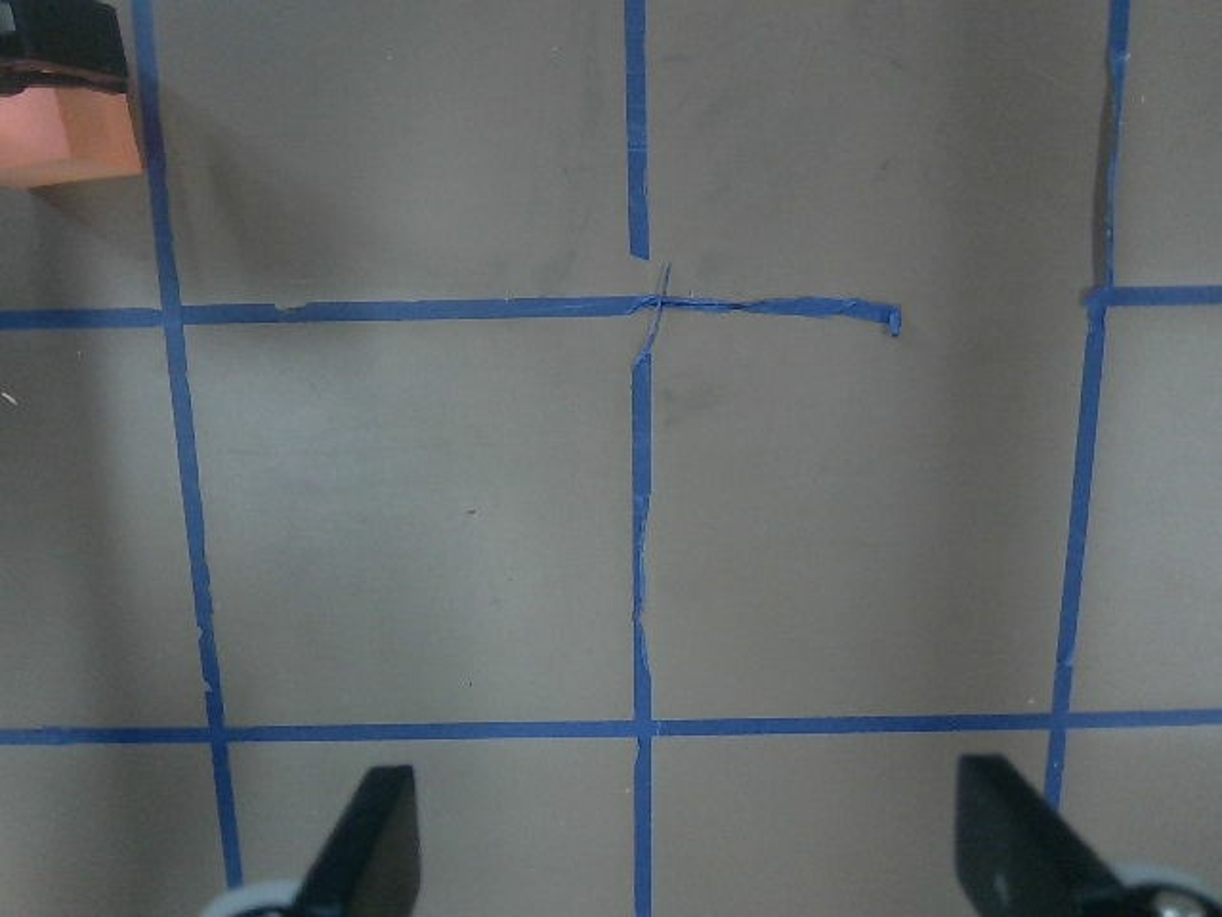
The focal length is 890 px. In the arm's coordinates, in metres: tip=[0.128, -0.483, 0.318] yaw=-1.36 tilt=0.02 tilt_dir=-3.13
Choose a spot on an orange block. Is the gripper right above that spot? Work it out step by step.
Orange block: pixel (62, 134)
Going straight down, the gripper lands at: (641, 485)
Offset right in the image: about -0.252 m
Offset up in the image: about 0.175 m
Image right, in the arm's axes = (cos(yaw), sin(yaw)) = (cos(-1.36), sin(-1.36)) = (0.209, -0.978)
Image up, in the arm's axes = (-sin(yaw), cos(yaw)) = (0.978, 0.209)
Move = offset right * image right + offset up * image up = -0.252 * (0.209, -0.978) + 0.175 * (0.978, 0.209) = (0.118, 0.283) m
New position = tip + move = (0.128, -0.483) + (0.118, 0.283) = (0.246, -0.200) m
Length of the move = sqrt(0.118^2 + 0.283^2) = 0.307 m
Lined up (within 0.02 m)? 0.307 >= 0.02, so no
